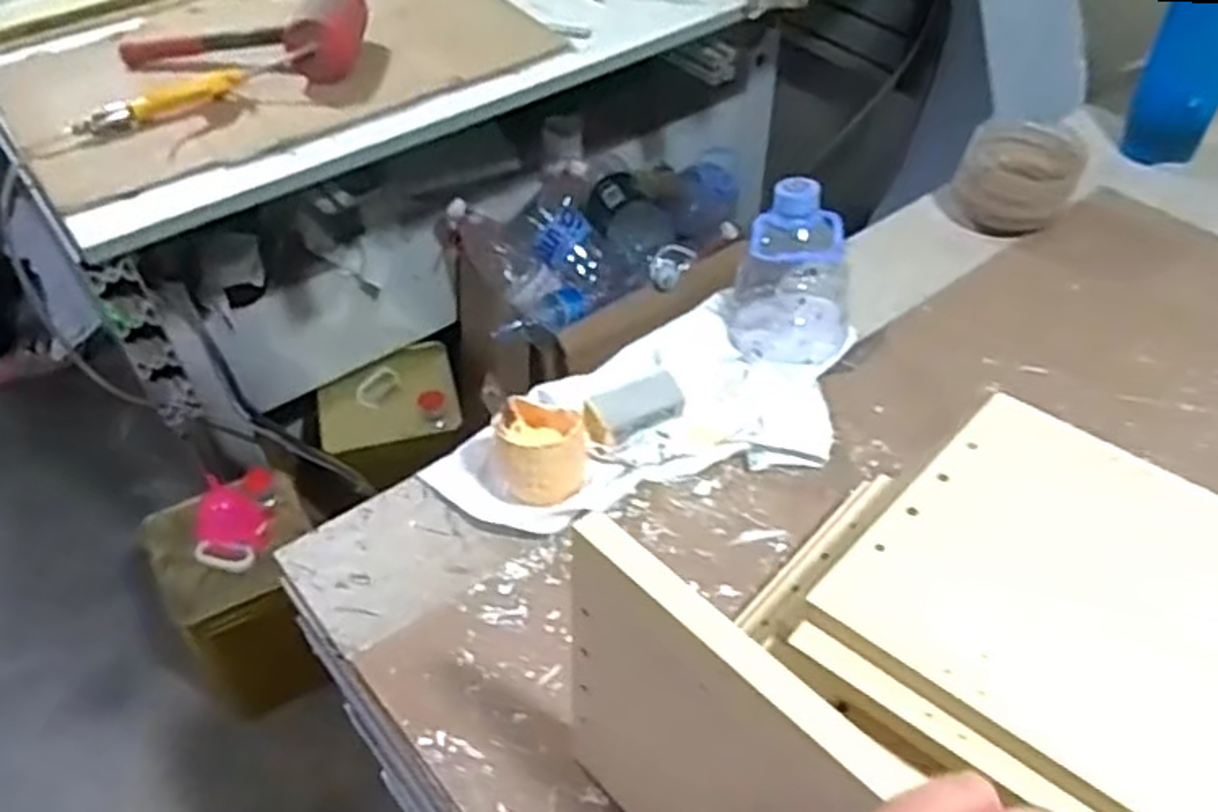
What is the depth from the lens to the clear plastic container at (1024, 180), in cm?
82.1
